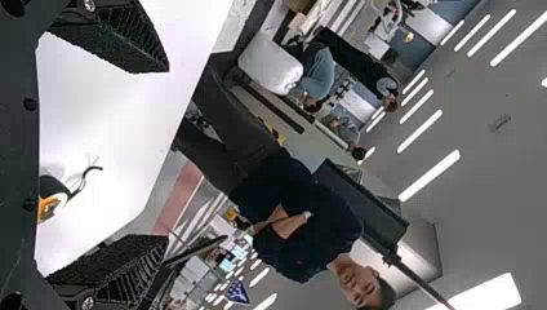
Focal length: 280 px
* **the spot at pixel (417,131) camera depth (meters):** 6.52
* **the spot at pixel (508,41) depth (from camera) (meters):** 5.47
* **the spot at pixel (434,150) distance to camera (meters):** 4.80
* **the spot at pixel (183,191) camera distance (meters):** 4.30
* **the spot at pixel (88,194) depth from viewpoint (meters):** 0.57
